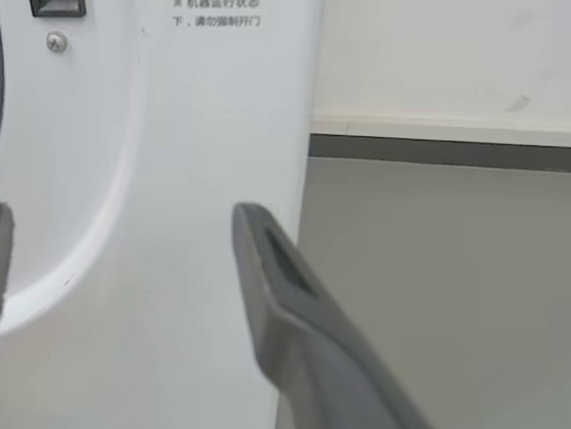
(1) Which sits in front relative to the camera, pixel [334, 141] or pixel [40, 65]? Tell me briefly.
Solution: That's pixel [40, 65].
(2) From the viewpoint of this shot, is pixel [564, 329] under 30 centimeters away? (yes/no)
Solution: no
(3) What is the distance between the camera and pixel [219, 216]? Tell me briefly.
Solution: It's about 24.6 centimeters away.
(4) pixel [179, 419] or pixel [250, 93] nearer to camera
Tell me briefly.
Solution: Pixel [250, 93] is in front.
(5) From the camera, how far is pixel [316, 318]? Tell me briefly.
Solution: Roughly 8.8 centimeters from the viewpoint.
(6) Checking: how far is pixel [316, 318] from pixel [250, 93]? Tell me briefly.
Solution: They're about 13.3 centimeters apart.
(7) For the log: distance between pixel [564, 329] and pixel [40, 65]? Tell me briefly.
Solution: About 67.0 centimeters.
